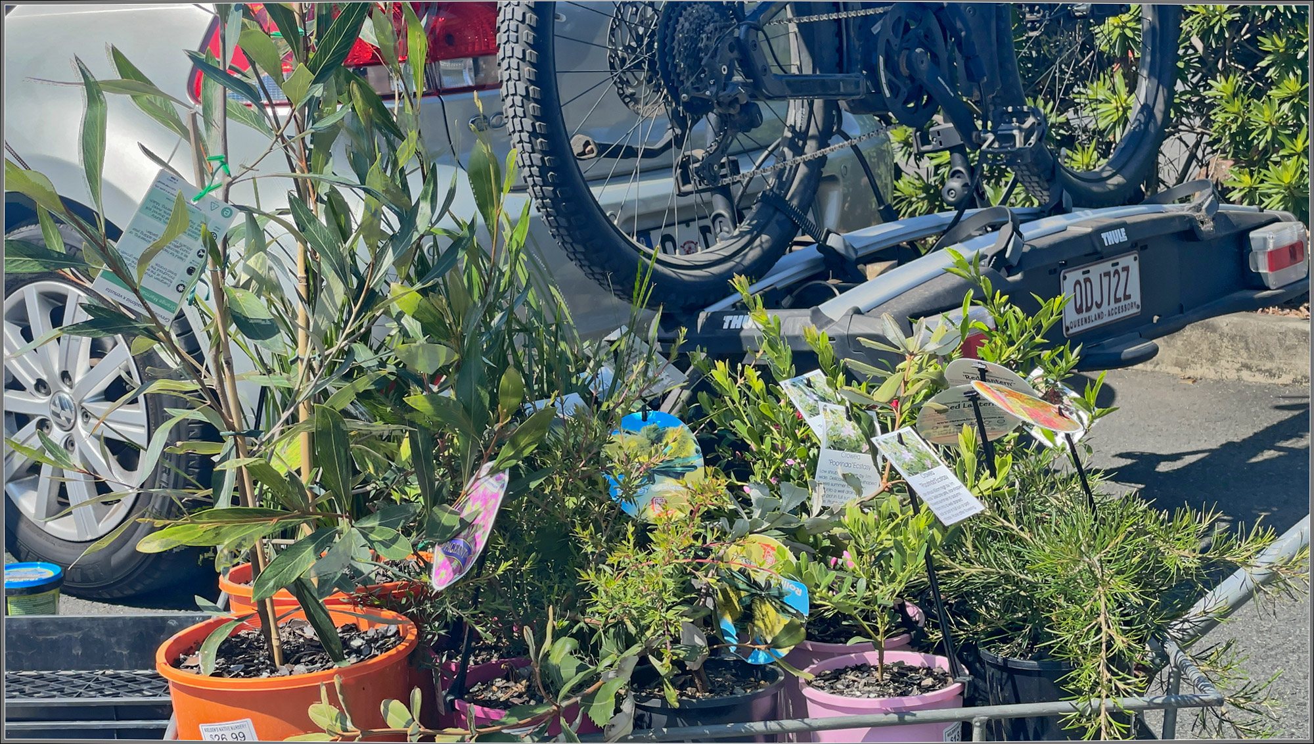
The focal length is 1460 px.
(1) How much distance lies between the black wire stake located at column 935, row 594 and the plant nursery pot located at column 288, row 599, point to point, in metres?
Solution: 0.585
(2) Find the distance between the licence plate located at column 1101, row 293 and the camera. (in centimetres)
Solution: 208.5
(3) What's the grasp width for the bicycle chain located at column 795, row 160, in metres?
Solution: 0.010
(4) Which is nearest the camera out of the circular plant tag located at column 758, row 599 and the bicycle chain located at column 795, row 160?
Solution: circular plant tag
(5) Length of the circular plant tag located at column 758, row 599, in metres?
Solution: 0.109
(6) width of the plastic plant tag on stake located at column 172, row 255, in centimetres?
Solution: 6.5
